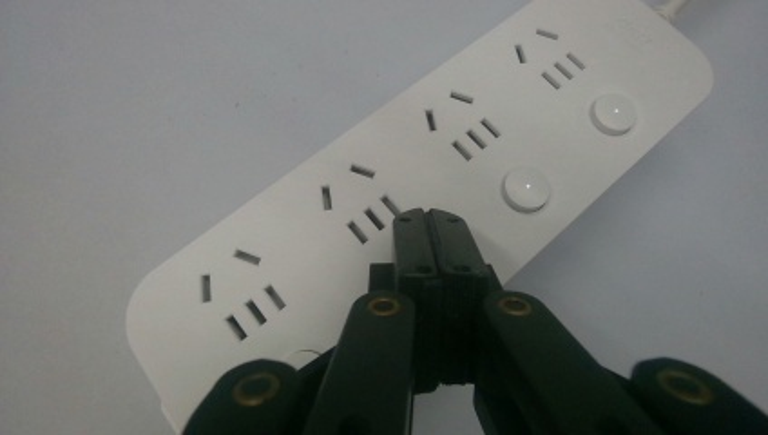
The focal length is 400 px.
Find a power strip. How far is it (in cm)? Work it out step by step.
Pixel: (500, 145)
Endpoints: (160, 394), (675, 31)
Span in the image = sqrt((675 - 160)^2 + (394 - 31)^2) = 630 px
True span ≈ 20.1 cm
Distance from the camera = focal length * true span / span in the image = 400 * 20.1 / 630 = 12.8 cm
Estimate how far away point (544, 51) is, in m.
0.136
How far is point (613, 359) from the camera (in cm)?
13.7
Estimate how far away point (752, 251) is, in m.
0.151
